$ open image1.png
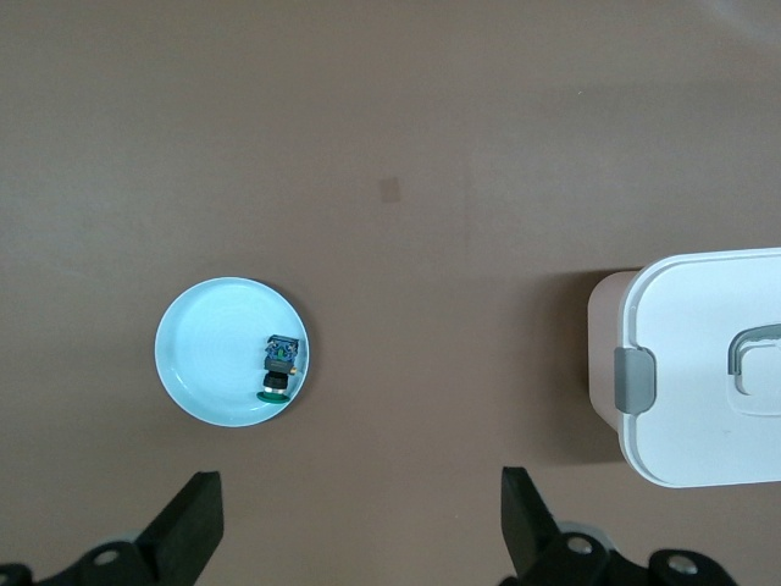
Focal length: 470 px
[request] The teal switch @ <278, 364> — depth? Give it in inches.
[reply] Roughly 22.1 in
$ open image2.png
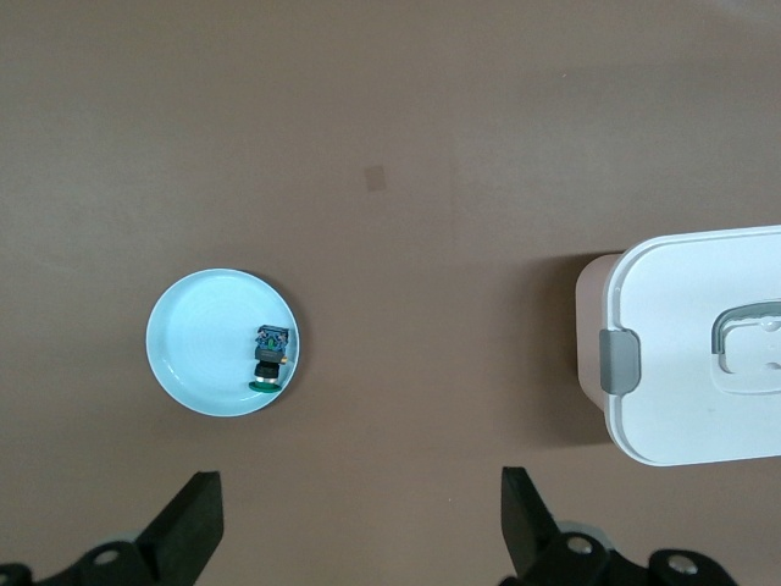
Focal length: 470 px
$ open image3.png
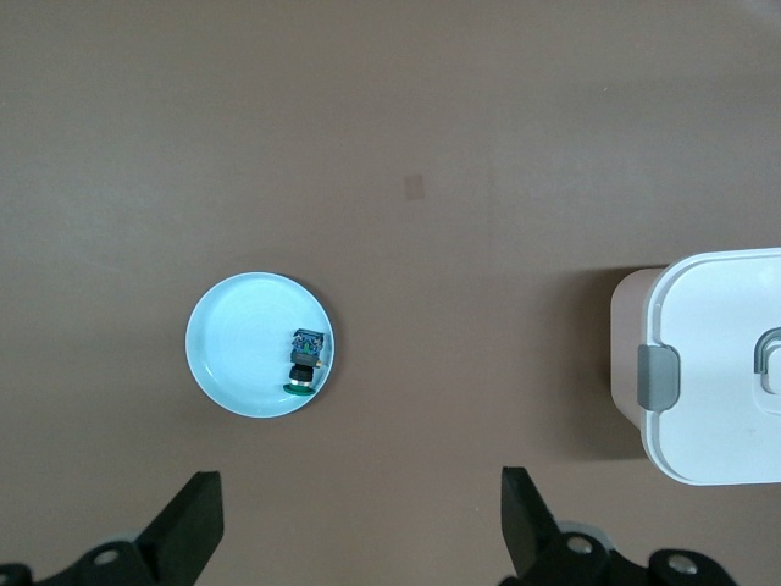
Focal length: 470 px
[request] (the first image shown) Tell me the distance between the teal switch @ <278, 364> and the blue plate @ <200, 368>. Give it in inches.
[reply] Roughly 4.2 in
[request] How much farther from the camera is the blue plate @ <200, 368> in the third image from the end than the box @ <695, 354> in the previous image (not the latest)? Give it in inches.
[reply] 4.7 in
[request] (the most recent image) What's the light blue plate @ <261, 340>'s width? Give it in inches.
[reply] Roughly 7.3 in
